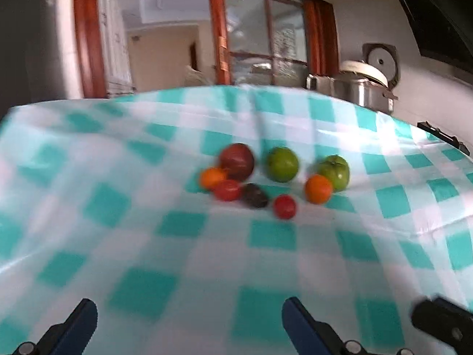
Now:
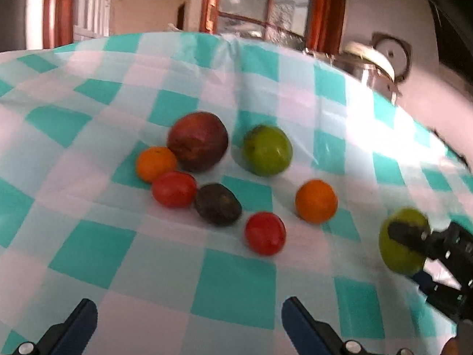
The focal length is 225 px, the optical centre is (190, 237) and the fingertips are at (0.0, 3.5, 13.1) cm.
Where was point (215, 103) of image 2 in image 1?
[243, 136]
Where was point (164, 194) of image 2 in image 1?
[223, 193]
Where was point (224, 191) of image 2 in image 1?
[256, 187]
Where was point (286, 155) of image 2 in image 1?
[295, 165]
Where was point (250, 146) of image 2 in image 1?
[270, 162]
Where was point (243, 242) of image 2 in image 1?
[273, 214]
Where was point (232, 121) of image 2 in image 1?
[256, 147]
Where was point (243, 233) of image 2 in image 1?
[272, 208]
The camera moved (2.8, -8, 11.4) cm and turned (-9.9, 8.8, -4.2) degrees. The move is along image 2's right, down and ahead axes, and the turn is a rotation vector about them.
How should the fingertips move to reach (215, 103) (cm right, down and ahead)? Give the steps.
In image 1: (243, 136)
Lens distortion: too large to triangulate
Depth ≈ 27.0 cm
Right of the camera ≈ 3.4 cm
Down from the camera ≈ -18.6 cm
From the fingertips = (right, down, depth) − fingertips = (3.4, -18.6, 27.0) − (0.0, 3.5, 13.1) = (3.4, -22.1, 13.9) cm
Between the fingers? no
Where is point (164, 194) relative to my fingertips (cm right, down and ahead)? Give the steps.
In image 1: (223, 193)
Lens distortion: small
Corrected for the turn = (223, 193) rotated by (9.9, -8.8, 4.2) degrees = (194, 153)
Parallax in y = 153 − 194 = -41 px
Pixels from centre = 153 − 237 = -84 px
Depth = (focal length × move down − pixels from centre × move ahead) / parallax = (225 × (-8) − (-84) × 11.4) / (-41) = (-1800 − (-957.6)) / (-41) = -842.4 / (-41) = 20.5 cm
Right of the camera ≈ -2.4 cm
Down from the camera ≈ -4.1 cm
From the fingertips = (right, down, depth) − fingertips = (-2.4, -4.1, 20.5) − (0.0, 3.5, 13.1) = (-2.4, -7.6, 7.4) cm
Between the fingers? no
